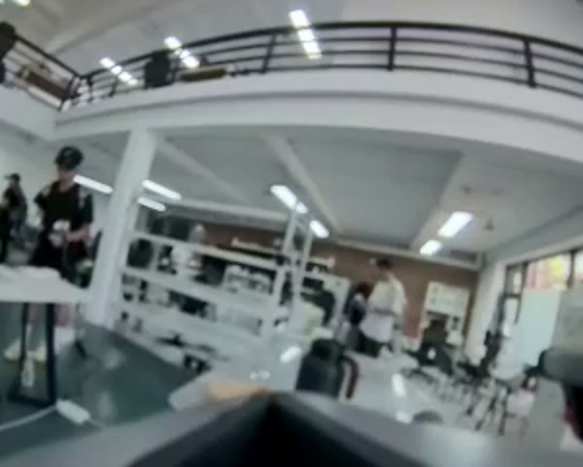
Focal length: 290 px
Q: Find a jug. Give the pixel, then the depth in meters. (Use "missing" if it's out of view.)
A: (324, 369), 0.71 metres
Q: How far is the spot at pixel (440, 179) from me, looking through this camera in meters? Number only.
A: 3.20
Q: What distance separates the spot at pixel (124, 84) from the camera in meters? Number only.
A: 3.80
